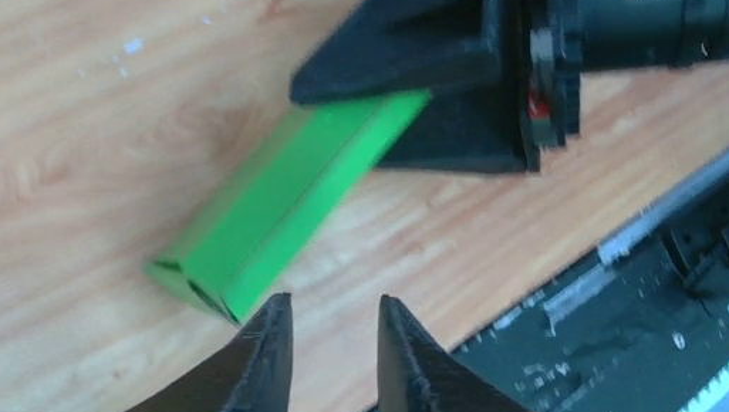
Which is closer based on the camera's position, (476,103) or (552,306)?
(476,103)

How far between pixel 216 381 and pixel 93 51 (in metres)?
0.239

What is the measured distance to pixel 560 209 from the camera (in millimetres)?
372

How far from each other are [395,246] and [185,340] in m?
0.118

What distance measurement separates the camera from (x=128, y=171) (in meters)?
0.280

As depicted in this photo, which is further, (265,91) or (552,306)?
(552,306)

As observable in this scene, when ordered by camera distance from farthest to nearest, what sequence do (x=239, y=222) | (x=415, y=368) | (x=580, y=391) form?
(x=580, y=391), (x=239, y=222), (x=415, y=368)

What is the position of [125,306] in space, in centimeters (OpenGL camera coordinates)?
(-10.8, -4.5, -27.2)

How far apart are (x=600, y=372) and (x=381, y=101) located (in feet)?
0.779

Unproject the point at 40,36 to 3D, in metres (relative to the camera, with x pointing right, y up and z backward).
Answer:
(-0.146, 0.077, -0.274)

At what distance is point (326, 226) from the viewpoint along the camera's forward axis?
0.314 m

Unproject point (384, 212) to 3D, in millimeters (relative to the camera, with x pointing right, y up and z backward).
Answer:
(10, -4, -328)

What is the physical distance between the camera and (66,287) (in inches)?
10.38

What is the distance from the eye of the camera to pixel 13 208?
0.260 m

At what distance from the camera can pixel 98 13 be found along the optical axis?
0.285 meters

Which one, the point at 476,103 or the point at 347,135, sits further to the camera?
the point at 476,103

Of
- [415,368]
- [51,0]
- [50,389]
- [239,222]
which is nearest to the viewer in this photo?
[415,368]

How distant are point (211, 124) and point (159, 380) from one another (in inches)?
4.85

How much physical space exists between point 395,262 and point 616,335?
150 millimetres

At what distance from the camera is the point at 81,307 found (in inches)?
10.43

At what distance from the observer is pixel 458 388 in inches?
3.55

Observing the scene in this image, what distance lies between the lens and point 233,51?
30.7 cm

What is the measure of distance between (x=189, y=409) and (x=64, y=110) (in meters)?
0.236
